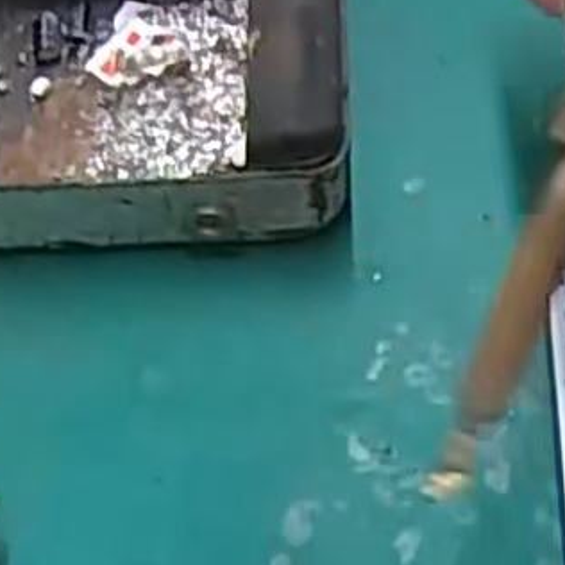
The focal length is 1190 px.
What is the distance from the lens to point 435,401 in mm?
239

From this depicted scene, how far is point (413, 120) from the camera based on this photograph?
272mm

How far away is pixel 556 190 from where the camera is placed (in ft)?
0.58

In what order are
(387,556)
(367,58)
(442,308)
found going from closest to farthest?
(387,556), (442,308), (367,58)

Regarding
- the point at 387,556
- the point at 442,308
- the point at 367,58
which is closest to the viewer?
the point at 387,556

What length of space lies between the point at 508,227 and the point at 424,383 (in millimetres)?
40

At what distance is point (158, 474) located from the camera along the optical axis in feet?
0.77

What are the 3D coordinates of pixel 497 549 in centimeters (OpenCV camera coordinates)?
(3.9, 4.8, 22.3)

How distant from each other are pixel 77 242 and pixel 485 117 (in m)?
0.10

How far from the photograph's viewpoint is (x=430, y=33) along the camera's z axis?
28.4 cm

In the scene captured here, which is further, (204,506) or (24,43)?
(24,43)

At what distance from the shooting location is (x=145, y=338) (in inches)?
9.82

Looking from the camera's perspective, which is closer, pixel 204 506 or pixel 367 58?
pixel 204 506

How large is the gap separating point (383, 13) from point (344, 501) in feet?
0.40

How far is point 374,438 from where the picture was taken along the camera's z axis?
0.773ft

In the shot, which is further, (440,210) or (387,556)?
(440,210)

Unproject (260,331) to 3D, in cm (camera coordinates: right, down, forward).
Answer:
(-0.5, 1.0, 25.0)

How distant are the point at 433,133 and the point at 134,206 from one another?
72 mm

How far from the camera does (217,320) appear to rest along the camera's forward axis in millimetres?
252

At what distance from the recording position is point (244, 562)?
0.741ft

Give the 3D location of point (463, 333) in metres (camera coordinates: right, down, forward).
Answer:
(0.037, 0.010, 0.244)

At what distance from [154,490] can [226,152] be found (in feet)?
0.26
